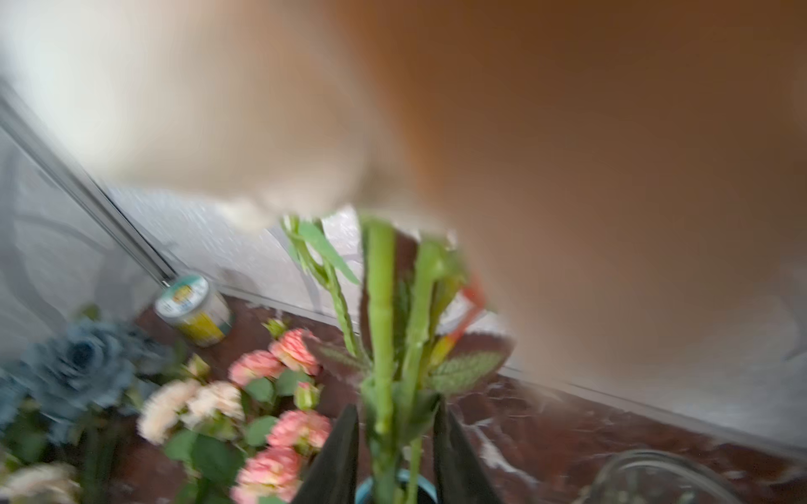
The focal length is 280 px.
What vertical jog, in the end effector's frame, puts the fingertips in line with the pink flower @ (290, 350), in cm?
down 21.3
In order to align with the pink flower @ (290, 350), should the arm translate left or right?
left
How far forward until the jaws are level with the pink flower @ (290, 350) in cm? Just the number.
24.6
